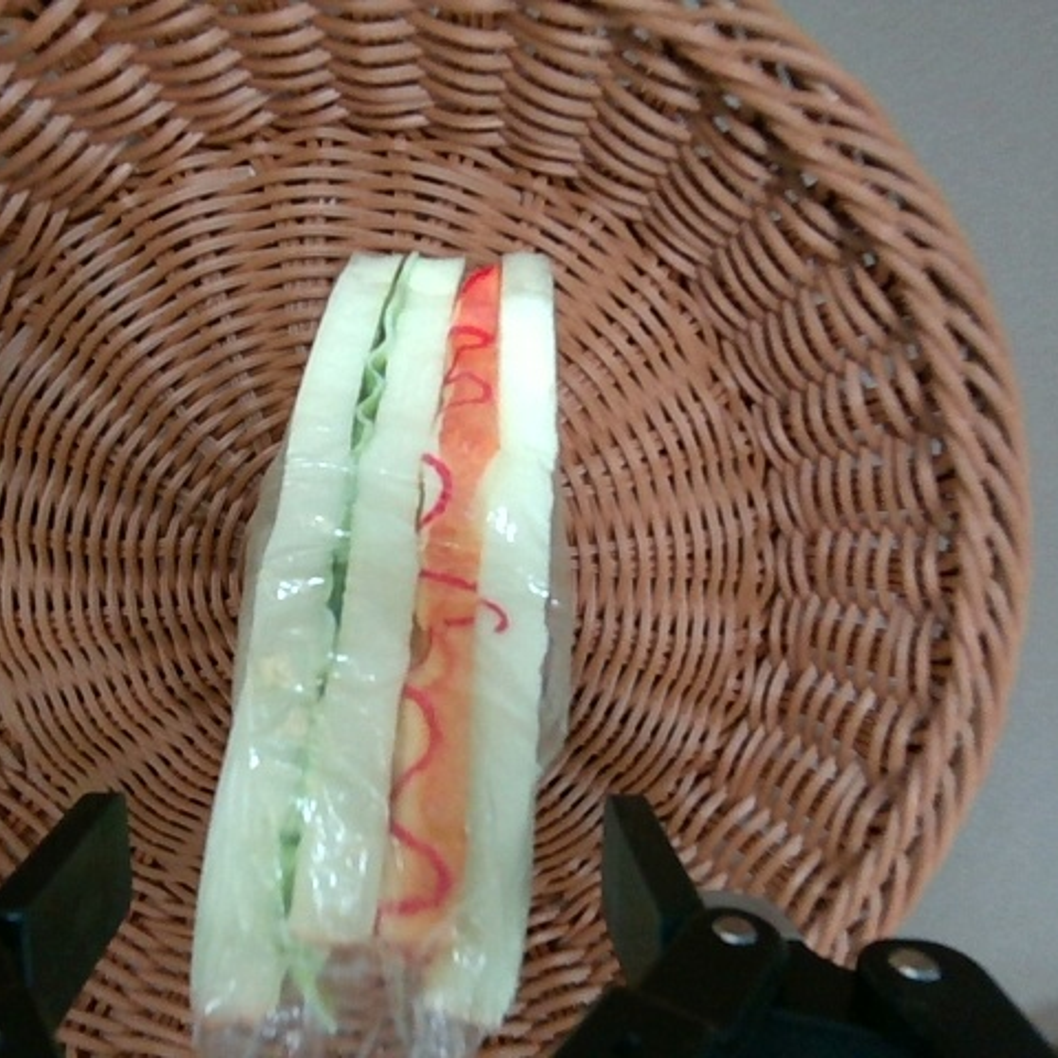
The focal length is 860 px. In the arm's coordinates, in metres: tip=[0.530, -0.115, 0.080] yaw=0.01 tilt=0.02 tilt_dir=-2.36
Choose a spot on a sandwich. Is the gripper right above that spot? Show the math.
Sandwich: at (400, 664)
Spot straight below the gripper: (372, 814)
Offset right in the image ≈ 0.007 m
Offset up in the image ≈ 0.037 m
Image right, in the arm's axes = (cos(yaw), sin(yaw)) = (cos(0.01), sin(0.01)) = (1.000, 0.010)
Image up, in the arm's axes = (-sin(yaw), cos(yaw)) = (-0.010, 1.000)
Move = offset right × image right + offset up × image up = 0.007 × (1.000, 0.010) + 0.037 × (-0.010, 1.000) = (0.007, 0.037) m
Target = tip + move = (0.530, -0.115) + (0.007, 0.037) = (0.537, -0.078) m
Length of the move = √(0.007² + 0.037²) = 0.038 m
Lined up (within 0.02 m)? 0.038 ≥ 0.02, so no
